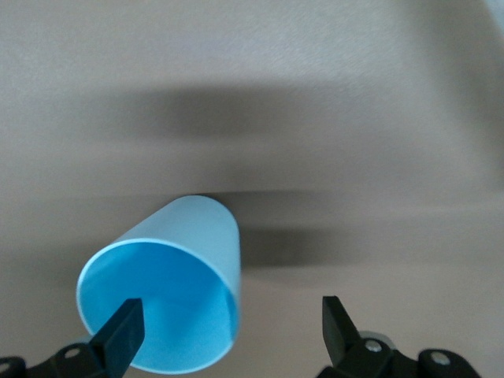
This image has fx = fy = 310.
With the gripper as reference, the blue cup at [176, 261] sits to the left.
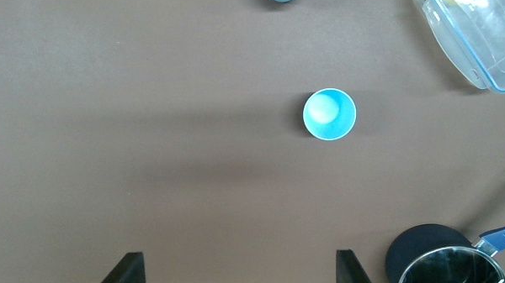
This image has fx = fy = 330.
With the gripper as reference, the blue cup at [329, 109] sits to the right.
